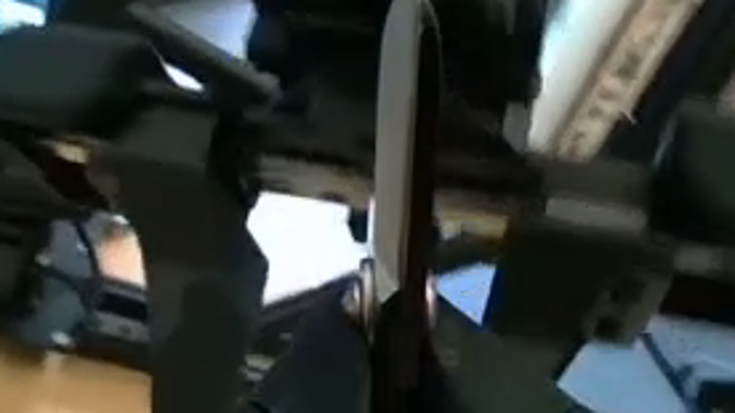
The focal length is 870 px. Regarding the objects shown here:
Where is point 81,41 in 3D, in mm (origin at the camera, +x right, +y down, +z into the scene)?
(-64, -37, 186)

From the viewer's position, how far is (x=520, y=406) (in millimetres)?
76

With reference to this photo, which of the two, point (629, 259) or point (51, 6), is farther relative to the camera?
point (51, 6)

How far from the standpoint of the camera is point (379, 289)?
95 mm

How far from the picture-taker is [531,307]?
167 millimetres

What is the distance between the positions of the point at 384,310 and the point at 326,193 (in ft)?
0.327

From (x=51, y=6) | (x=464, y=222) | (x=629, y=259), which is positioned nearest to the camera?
(x=629, y=259)

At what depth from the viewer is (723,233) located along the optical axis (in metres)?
0.155

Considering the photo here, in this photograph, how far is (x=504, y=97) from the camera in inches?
6.88

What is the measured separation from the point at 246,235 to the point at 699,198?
87mm

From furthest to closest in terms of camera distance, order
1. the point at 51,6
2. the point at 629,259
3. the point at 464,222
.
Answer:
1. the point at 51,6
2. the point at 464,222
3. the point at 629,259

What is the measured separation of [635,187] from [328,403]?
116 millimetres

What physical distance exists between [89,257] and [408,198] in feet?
1.814

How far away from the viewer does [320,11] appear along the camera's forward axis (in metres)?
0.150

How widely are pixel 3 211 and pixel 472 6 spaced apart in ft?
1.494

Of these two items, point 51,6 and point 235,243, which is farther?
point 51,6

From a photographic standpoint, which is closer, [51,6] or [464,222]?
[464,222]

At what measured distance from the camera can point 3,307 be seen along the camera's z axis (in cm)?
55.7

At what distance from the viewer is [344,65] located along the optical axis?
0.174m

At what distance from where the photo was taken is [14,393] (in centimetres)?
53.6

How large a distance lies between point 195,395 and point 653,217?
3.73 inches

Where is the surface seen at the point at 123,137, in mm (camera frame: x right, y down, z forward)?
(-52, -15, 178)

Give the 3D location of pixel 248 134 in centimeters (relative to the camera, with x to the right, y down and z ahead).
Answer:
(-2.6, -1.5, 18.3)
